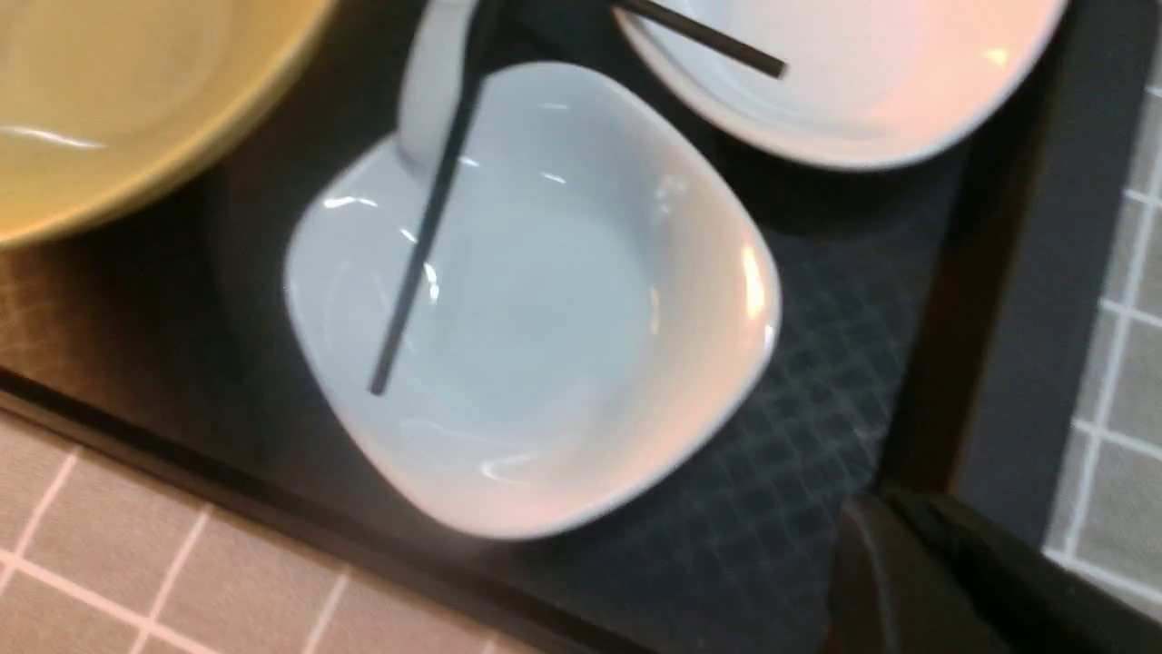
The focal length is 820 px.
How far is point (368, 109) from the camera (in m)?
0.285
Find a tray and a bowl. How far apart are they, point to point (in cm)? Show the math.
Tray: at (913, 393), depth ≈ 25.3 cm
Bowl: at (586, 348), depth ≈ 25.7 cm
Difference across the image ≈ 10.1 cm
Depth difference = 25.7 - 25.3 = 0.4 cm
Total distance = √(difference across the image² + depth difference²) = √(10.1² + 0.4²) = 10.1 cm
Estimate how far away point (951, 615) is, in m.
0.080
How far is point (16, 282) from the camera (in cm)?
27.0
